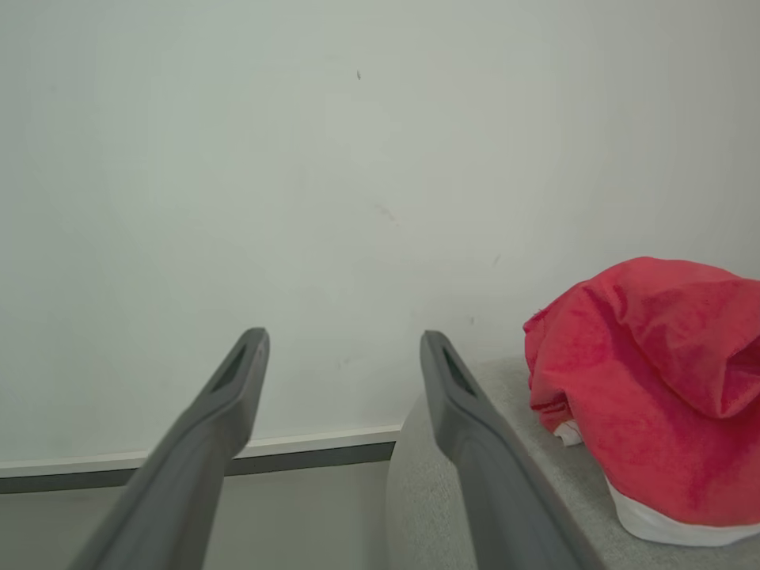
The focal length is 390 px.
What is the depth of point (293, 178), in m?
0.485
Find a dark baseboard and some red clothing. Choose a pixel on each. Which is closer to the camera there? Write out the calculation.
Dark baseboard: pixel (359, 454), depth ≈ 67.7 cm
Red clothing: pixel (697, 370), depth ≈ 17.9 cm
Compare the depths: 17.9 < 67.7
Closer: red clothing
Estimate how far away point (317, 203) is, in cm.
50.0
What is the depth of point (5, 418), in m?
0.602
